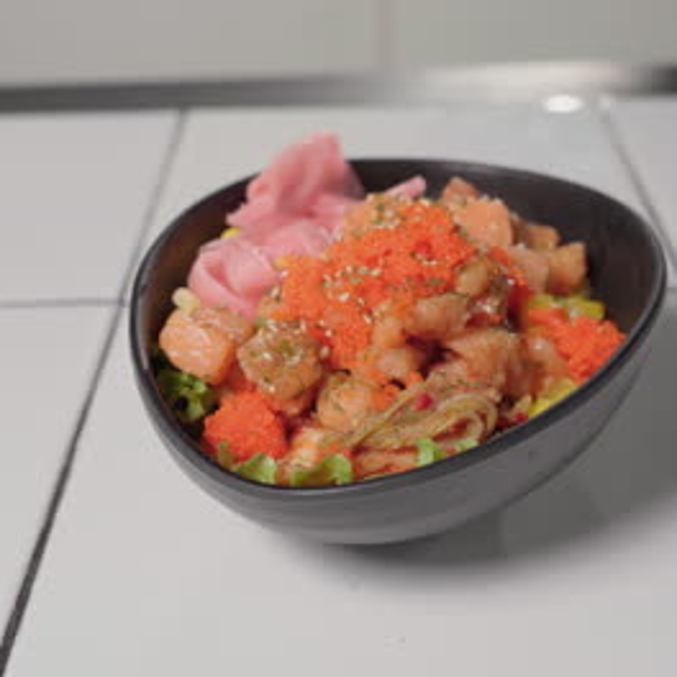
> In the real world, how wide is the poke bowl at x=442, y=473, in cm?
17
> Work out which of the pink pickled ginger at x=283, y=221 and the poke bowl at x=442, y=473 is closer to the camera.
poke bowl
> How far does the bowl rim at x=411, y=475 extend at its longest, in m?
0.17
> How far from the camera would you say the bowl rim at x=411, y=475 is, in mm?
600
